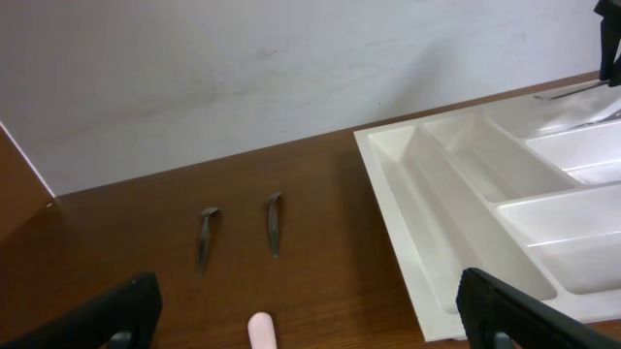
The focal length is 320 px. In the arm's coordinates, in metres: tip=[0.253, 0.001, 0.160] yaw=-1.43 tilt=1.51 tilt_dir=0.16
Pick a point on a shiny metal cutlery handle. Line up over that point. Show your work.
Shiny metal cutlery handle: at (273, 214)
Where the gripper would land: below the picture
Error right in the picture ~ -0.091 m
Error up in the picture ~ 0.279 m
Picture right, in the arm's axes = (cos(yaw), sin(yaw)) = (cos(-1.43), sin(-1.43)) = (0.140, -0.990)
Picture up, in the arm's axes = (-sin(yaw), cos(yaw)) = (0.990, 0.140)
Move = error right * picture right + error up * picture up = -0.091 * (0.140, -0.990) + 0.279 * (0.990, 0.140) = (0.263, 0.129) m
Goal = tip + move = (0.253, 0.001) + (0.263, 0.129) = (0.516, 0.130) m
Length of the move = sqrt(0.263**2 + 0.129**2) = 0.293 m
Already lined up (within 0.02 m)? 0.293 >= 0.02, so no
